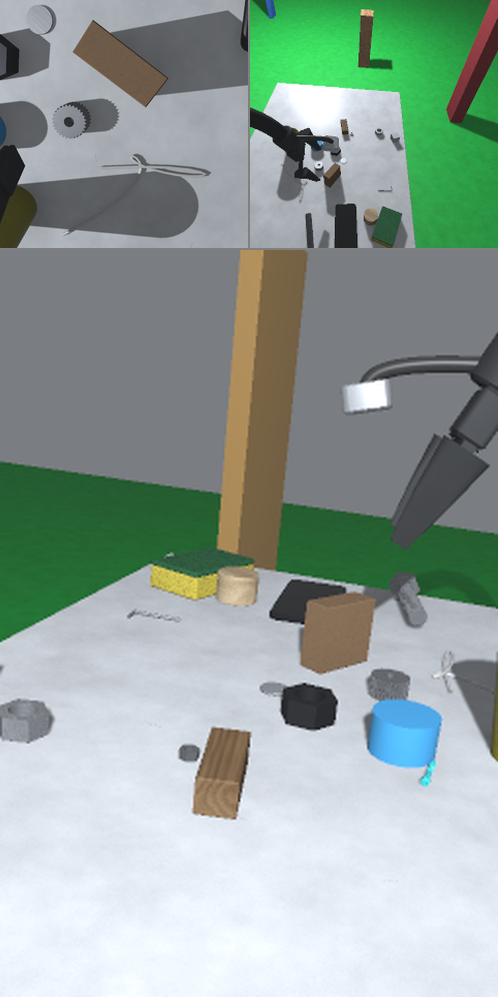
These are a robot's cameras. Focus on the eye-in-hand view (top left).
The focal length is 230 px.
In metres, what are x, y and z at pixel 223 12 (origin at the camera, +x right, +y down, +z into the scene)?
(0.086, -0.096, 0.196)

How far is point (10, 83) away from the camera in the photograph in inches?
9.24

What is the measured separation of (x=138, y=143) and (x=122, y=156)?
22 millimetres

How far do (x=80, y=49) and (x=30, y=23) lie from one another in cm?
9.2

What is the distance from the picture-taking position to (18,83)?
9.19 inches

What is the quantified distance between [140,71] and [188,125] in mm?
92

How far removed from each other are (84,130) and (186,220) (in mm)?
148

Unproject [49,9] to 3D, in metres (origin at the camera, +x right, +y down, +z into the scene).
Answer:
(-0.068, -0.105, 0.213)

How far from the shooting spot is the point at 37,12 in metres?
0.21

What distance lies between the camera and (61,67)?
0.22 m

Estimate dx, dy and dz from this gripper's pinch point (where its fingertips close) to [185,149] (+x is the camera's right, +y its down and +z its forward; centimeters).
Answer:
(5.6, 1.2, 12.3)

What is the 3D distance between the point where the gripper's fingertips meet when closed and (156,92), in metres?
0.07

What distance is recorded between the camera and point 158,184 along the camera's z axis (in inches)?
9.54

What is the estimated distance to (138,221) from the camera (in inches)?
10.08

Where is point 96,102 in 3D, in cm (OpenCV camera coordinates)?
(-2.7, -2.1, 22.9)

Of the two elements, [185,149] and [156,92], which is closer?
[156,92]

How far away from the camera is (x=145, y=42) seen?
0.21 m

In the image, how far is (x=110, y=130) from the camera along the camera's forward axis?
234mm

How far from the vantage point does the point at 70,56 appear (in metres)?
0.22

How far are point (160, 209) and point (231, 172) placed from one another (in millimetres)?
84

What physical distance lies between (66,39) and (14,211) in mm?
174
